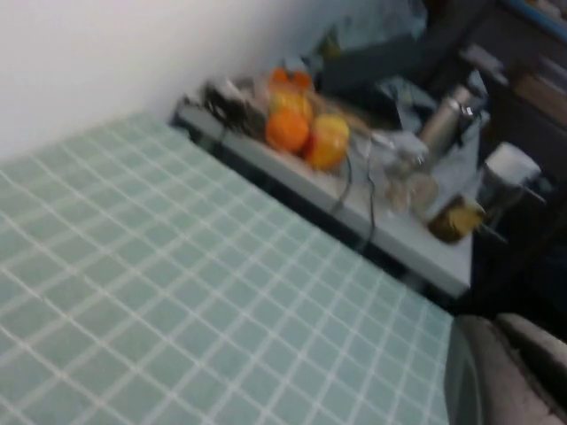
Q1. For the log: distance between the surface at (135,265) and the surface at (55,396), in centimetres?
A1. 16.5

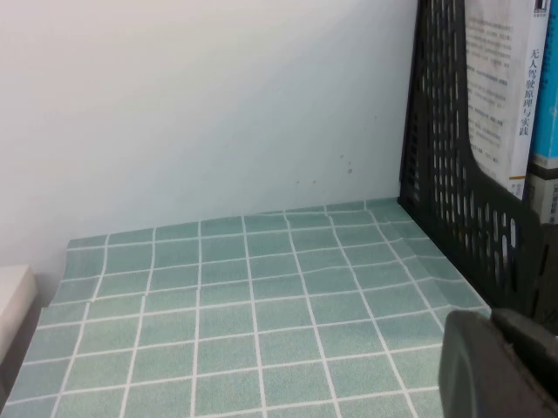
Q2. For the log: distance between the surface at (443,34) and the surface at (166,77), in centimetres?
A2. 25.6

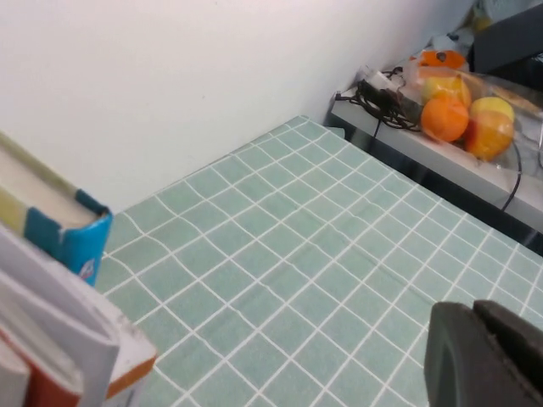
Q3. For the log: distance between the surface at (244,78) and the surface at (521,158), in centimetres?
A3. 45.0

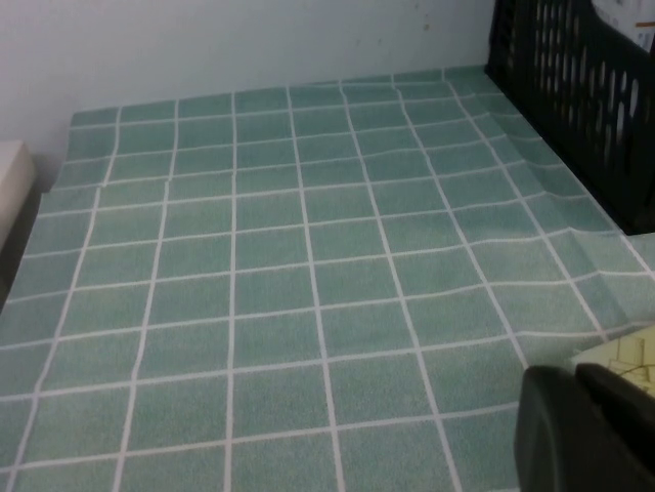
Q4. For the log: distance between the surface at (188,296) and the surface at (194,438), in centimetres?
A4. 9.4

